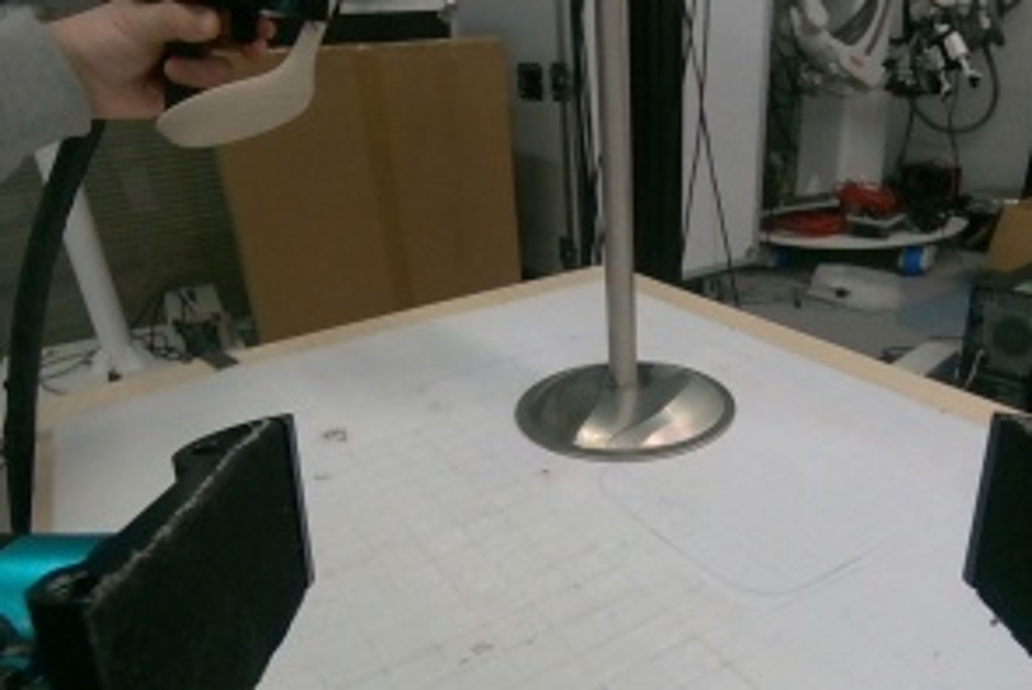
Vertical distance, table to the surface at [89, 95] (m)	0.217
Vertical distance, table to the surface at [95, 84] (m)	0.223
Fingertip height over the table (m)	0.171
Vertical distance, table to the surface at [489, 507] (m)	0.000
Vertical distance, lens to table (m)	0.228
